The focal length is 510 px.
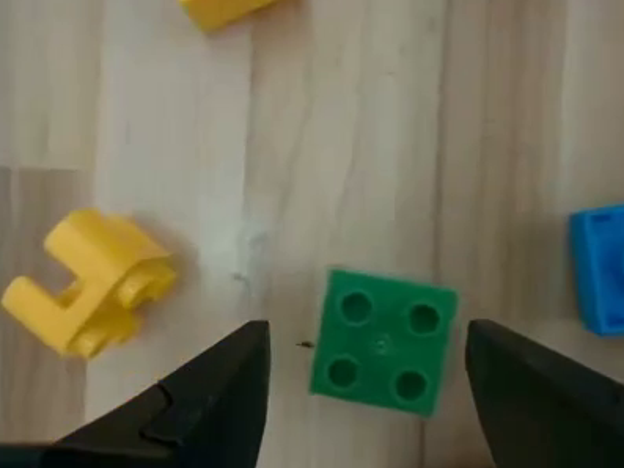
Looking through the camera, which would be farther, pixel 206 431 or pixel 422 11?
pixel 422 11

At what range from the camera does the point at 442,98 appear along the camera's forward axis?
0.143 m

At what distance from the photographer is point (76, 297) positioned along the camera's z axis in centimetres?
12.0

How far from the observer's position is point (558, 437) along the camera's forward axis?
0.071 metres

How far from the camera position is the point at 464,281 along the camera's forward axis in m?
0.141

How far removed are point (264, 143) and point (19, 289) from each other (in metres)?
0.072

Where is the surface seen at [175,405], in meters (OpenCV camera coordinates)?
(-0.018, 0.023, 0.067)

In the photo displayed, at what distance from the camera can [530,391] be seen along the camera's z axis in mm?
78

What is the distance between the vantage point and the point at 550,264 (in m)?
0.139

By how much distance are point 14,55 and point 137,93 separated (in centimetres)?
3.9

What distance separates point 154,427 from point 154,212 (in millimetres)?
96

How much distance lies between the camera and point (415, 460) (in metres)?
0.141

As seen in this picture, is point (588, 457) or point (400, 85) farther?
point (400, 85)

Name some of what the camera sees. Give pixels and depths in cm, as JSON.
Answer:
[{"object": "green brick", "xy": [384, 341], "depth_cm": 12.4}]

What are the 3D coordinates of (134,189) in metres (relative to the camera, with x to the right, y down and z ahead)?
(-0.051, -0.013, 0.150)

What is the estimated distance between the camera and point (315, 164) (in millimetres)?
145

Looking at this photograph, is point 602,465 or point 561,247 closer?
point 602,465

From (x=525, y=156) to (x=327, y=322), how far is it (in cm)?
7.2
